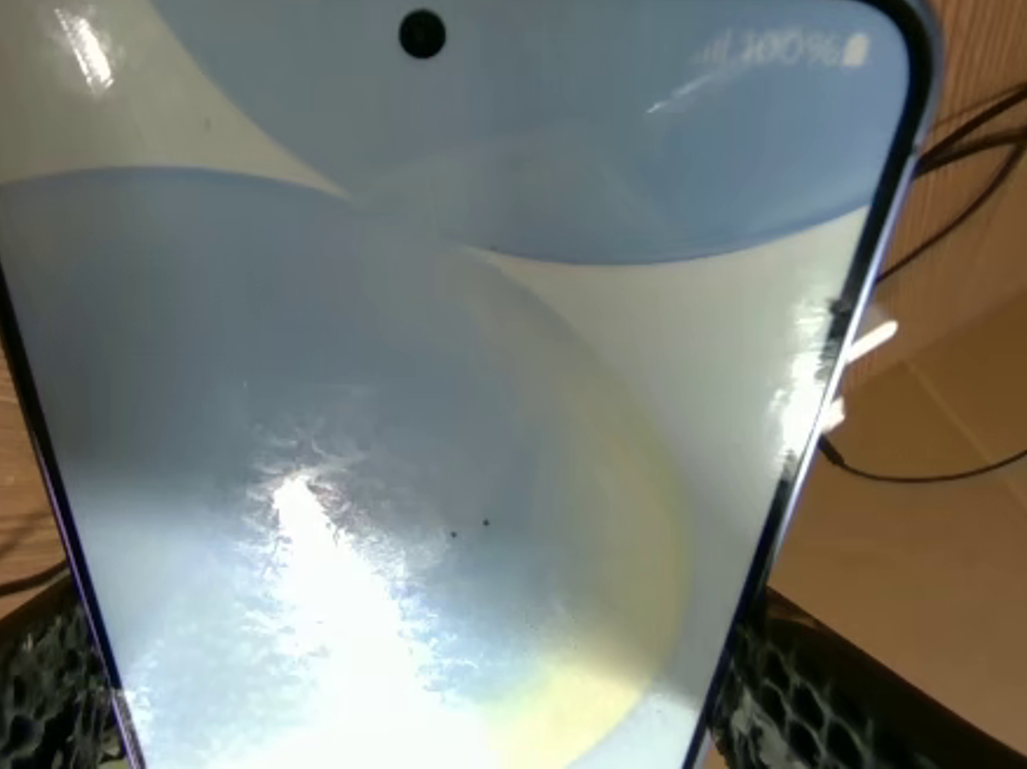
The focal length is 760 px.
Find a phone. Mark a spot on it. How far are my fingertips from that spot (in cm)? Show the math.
Where the fingertips would meet: at (421, 617), depth ≈ 9.5 cm
Phone: at (430, 209), depth ≈ 6.3 cm
Forward = object depth - fingertip depth = 6.3 - 9.5 = -3.2 cm
Right of the fingertips ≈ 0.1 cm
Down from the fingertips ≈ -4.5 cm
Straight-line distance = √(forward² + right² + down²) = √((-3.2)² + 0.1² + (-4.5)²) = 5.5 cm
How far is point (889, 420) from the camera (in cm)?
83.5
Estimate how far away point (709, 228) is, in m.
0.063
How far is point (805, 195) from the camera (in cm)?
6.1
